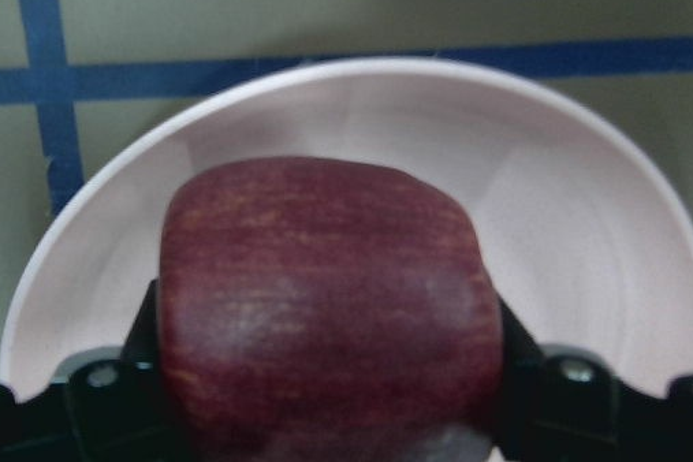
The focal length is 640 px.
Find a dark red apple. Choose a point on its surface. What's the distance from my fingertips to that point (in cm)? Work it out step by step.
Where the fingertips would meet: pixel (319, 308), depth ≈ 15.9 cm
Dark red apple: pixel (331, 332), depth ≈ 11.2 cm
Forward = object depth - fingertip depth = 11.2 - 15.9 = -4.7 cm
Right of the fingertips ≈ -0.1 cm
Down from the fingertips ≈ -0.7 cm
Straight-line distance = √(forward² + right² + down²) = √((-4.7)² + (-0.1)² + (-0.7)²) = 4.8 cm
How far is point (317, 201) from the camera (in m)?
0.12
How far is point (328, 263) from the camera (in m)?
0.12
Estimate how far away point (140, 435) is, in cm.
8.4
